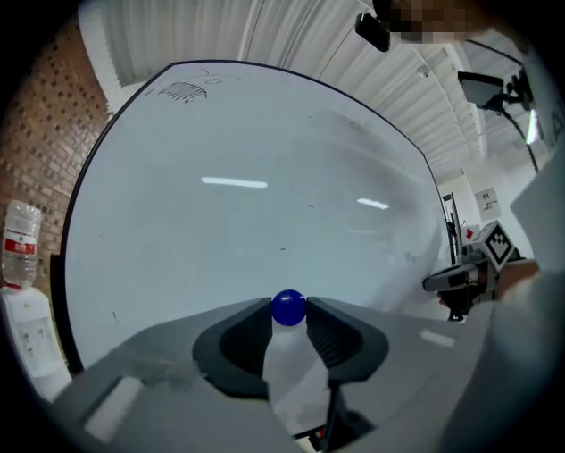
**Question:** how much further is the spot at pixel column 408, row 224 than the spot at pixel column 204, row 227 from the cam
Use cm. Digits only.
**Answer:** 11.9

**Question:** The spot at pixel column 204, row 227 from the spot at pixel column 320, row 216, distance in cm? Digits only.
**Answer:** 14.9

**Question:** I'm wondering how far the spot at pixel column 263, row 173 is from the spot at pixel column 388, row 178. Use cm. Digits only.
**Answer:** 29.7

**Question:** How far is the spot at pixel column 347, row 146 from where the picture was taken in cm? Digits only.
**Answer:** 23.8

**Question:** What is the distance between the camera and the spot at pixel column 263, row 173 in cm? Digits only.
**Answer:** 17.3

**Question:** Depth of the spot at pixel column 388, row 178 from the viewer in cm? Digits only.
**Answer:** 26.4

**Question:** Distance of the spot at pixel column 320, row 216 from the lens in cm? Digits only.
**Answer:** 18.5

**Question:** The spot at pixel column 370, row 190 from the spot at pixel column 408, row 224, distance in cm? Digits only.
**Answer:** 15.3

